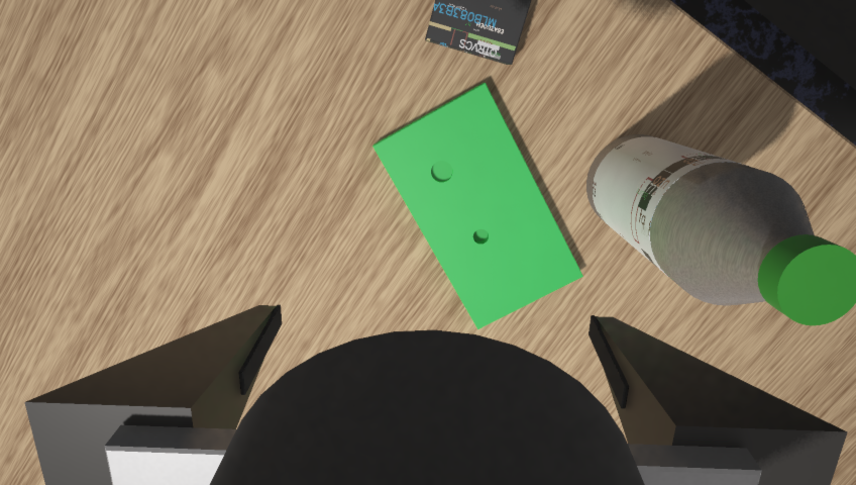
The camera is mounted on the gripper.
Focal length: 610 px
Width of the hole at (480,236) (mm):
10
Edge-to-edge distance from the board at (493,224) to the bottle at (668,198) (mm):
26
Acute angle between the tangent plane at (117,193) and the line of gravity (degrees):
90
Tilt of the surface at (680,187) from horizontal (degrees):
90
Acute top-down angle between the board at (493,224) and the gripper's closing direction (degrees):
60
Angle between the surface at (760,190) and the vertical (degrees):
25
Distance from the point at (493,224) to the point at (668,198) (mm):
136
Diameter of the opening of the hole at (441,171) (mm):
14
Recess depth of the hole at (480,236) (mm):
6
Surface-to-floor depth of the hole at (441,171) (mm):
4
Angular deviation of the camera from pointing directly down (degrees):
16
